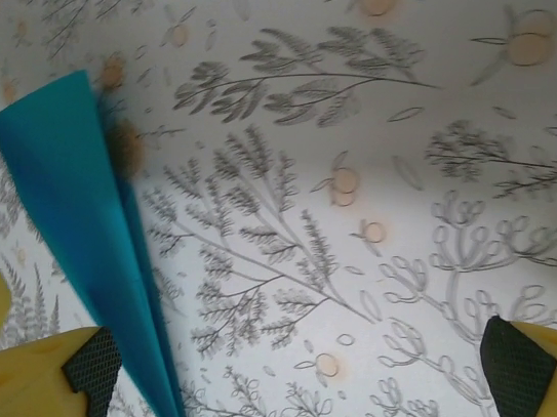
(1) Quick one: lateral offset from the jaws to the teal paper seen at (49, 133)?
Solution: 12.4 centimetres to the left
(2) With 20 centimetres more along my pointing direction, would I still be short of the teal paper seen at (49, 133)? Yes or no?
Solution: No
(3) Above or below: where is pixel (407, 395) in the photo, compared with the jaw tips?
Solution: Below
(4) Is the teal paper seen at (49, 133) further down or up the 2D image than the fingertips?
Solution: Up
